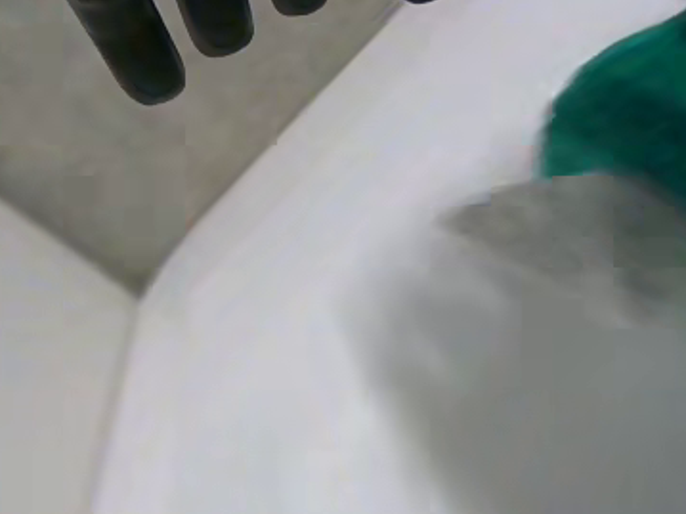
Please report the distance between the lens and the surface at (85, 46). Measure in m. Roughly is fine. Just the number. 0.55
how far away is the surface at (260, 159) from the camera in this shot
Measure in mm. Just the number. 578
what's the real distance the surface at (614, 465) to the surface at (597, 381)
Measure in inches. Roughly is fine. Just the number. 1
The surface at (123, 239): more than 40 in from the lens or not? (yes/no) No
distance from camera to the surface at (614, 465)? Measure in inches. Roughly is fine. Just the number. 6
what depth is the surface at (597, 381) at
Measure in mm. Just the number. 160
